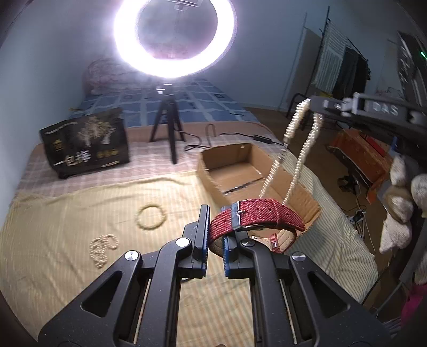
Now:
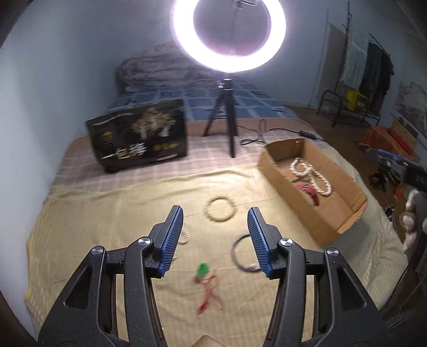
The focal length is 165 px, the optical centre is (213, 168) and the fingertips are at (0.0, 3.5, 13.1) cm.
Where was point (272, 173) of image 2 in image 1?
[206, 180]
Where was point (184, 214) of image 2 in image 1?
[117, 220]
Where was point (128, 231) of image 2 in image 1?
[71, 234]
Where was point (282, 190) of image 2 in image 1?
[216, 199]
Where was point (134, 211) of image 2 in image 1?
[76, 215]
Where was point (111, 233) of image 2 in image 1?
[58, 236]
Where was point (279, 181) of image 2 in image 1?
[212, 190]
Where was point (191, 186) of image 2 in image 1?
[127, 193]
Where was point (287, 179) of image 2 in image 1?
[218, 188]
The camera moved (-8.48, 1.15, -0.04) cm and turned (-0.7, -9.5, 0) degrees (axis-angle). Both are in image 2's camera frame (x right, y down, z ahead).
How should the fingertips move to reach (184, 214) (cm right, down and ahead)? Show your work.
In image 1: (117, 220)
Lens distortion: too large to triangulate
Depth ≈ 29.6 cm
Right of the camera ≈ -5.4 cm
Down from the camera ≈ 8.6 cm
From the fingertips = (right, down, depth) - fingertips = (-5.4, 8.6, 29.6) - (0.0, 3.5, 13.1) = (-5.4, 5.1, 16.5) cm
Is that point where the fingertips would close? no
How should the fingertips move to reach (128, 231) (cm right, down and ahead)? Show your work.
In image 1: (71, 234)
Lens distortion: too large to triangulate
Depth ≈ 25.4 cm
Right of the camera ≈ -15.5 cm
Down from the camera ≈ 11.5 cm
From the fingertips = (right, down, depth) - fingertips = (-15.5, 11.5, 25.4) - (0.0, 3.5, 13.1) = (-15.5, 8.0, 12.3) cm
Is that point where the fingertips would close? no
